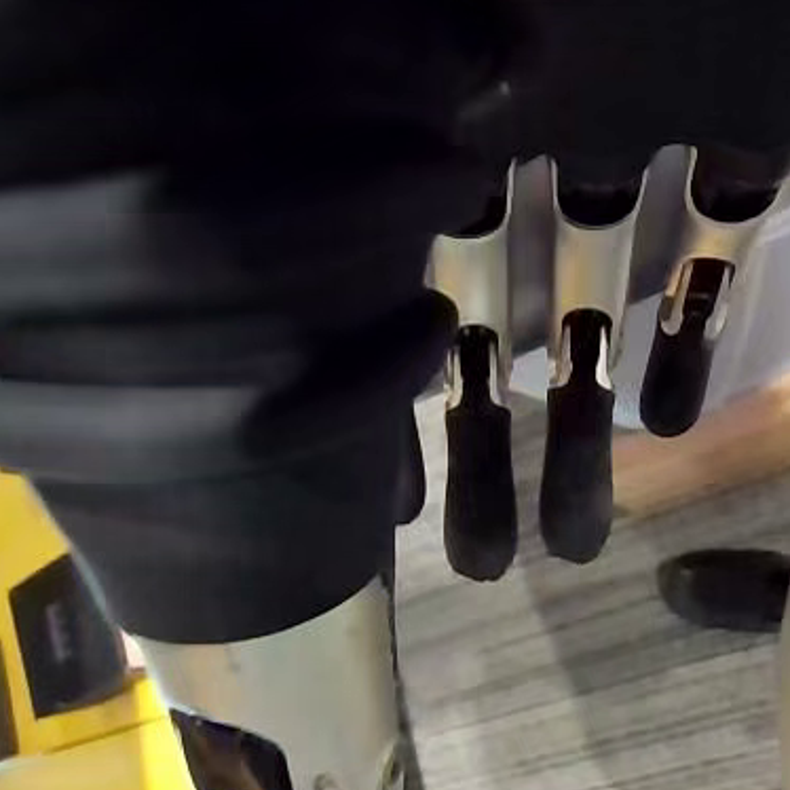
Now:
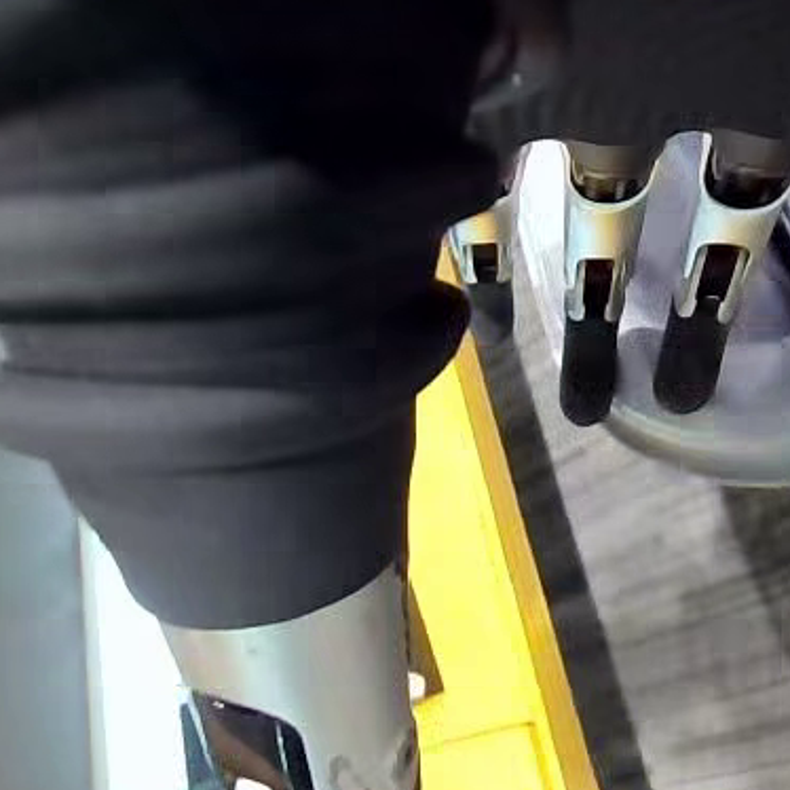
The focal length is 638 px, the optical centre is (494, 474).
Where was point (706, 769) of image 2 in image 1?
[463, 719]
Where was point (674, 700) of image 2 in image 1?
[441, 656]
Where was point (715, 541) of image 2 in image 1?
hidden
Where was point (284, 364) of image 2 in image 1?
on the gripper
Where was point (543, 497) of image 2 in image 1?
hidden
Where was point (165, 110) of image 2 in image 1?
on the gripper
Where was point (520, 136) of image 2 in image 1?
on the gripper
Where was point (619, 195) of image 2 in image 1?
on the gripper
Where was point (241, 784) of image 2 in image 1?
on the gripper
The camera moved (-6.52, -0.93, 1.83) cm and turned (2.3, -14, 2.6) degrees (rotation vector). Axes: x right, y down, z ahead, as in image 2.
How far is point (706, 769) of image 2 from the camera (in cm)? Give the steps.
Match in image 1: (463, 719)
Lens distortion: small
Without the rotation = (463, 719) rotated by (-2.3, 14, -2.6) degrees = (634, 752)
Parallax in x = 634 - 706 = -72 px
Pixels from centre = 634 - 494 = 140 px
Depth = (focal length * move right - pixels from centre * move ahead) / parallax = (638 * (-6.52) - 140 * 1.83) / (-72) = (-4159.76 - 256.2) / (-72) = -4415.96 / (-72) = 61.3 cm
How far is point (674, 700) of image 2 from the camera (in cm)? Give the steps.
Match in image 1: (441, 656)
Lens distortion: small
Without the rotation = (441, 656) rotated by (-2.3, 14, -2.6) degrees = (607, 685)
Parallax in x = 607 - 674 = -67 px
Pixels from centre = 607 - 494 = 113 px
Depth = (focal length * move right - pixels from centre * move ahead) / parallax = (638 * (-6.52) - 113 * 1.83) / (-67) = (-4159.76 - 206.79) / (-67) = -4366.55 / (-67) = 65.2 cm
